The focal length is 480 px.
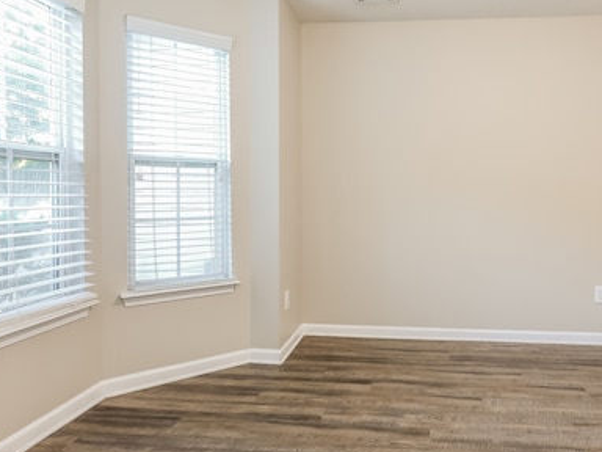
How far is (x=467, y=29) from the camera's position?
3559mm

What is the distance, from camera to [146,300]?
10.2 feet

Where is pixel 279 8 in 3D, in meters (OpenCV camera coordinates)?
(-0.13, -1.50, 3.30)

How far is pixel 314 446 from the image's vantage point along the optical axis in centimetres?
227

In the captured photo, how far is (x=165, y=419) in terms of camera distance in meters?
2.67

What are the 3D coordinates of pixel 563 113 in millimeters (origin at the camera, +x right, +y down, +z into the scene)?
(2043, -874, 3419)

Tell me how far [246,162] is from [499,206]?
77.2 inches

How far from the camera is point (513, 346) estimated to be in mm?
3514

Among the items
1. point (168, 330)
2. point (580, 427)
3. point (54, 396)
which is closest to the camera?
point (580, 427)

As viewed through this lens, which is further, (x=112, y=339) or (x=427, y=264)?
(x=427, y=264)

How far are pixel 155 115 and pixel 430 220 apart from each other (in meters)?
2.12

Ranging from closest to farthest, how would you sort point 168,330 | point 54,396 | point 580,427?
point 580,427, point 54,396, point 168,330

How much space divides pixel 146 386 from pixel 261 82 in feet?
6.79

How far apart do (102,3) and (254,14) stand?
926 mm

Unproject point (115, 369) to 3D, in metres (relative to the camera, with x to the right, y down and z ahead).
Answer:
(-1.05, 0.83, 3.05)

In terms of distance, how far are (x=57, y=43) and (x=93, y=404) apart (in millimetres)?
1929

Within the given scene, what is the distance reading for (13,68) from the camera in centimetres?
235

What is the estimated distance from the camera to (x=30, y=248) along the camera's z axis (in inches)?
98.0

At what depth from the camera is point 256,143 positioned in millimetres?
3377

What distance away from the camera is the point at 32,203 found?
2.53 m

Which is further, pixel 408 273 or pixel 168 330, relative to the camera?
pixel 408 273

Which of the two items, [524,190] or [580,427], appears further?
[524,190]

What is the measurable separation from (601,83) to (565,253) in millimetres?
1342
